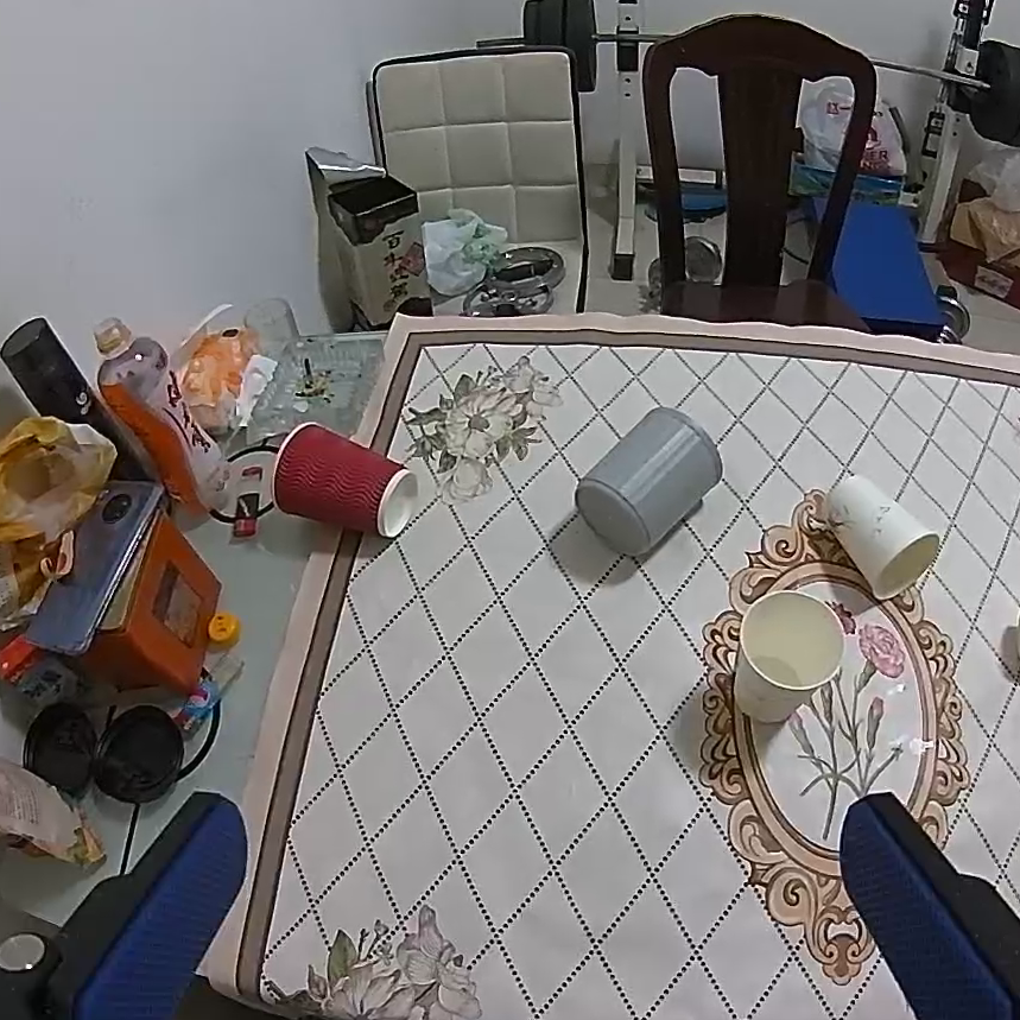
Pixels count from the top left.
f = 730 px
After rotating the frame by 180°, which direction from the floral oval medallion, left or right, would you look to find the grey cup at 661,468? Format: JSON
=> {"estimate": "right"}
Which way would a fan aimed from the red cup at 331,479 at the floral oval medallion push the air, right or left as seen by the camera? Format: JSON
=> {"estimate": "right"}
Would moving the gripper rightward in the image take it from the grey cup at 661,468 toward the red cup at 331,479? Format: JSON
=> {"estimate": "no"}
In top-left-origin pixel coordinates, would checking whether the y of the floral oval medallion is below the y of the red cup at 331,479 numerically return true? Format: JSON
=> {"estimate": "no"}
